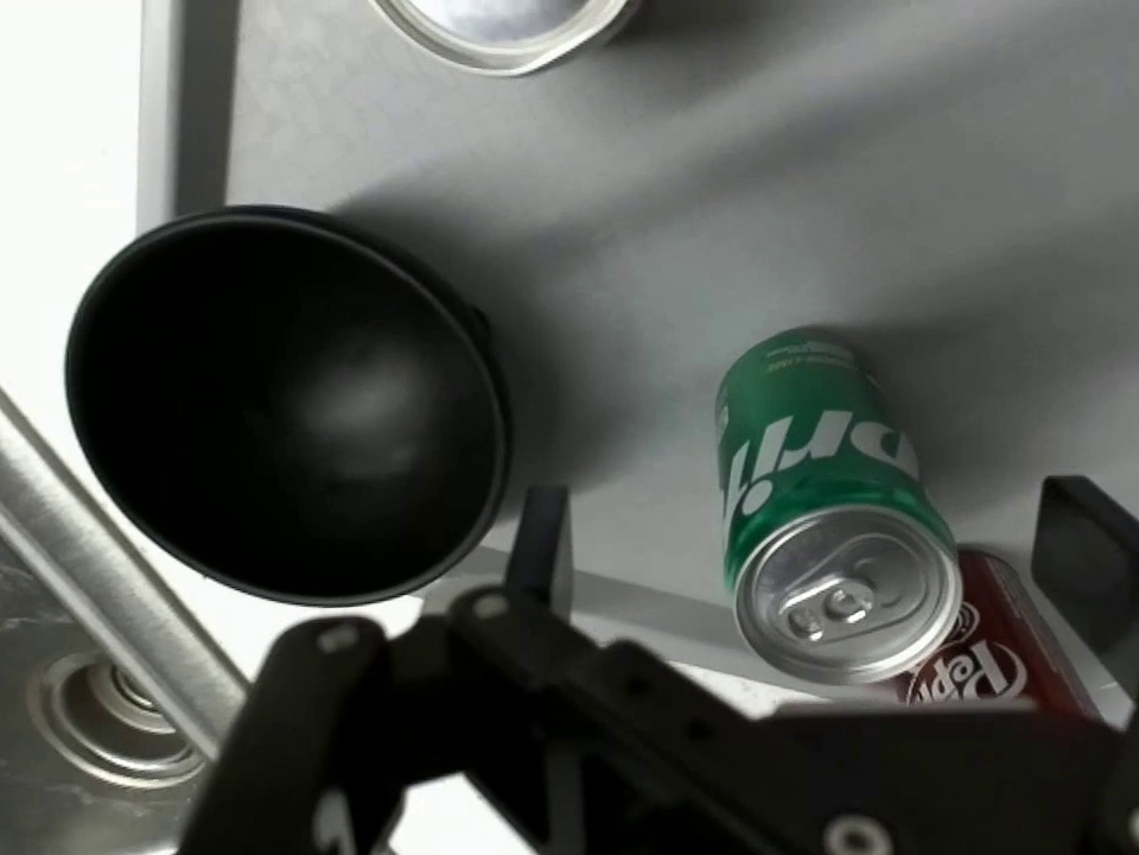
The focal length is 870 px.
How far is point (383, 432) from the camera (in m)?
0.293
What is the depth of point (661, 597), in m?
0.335
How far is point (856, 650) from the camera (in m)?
0.214
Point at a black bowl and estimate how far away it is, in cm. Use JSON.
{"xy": [282, 404], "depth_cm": 28.3}
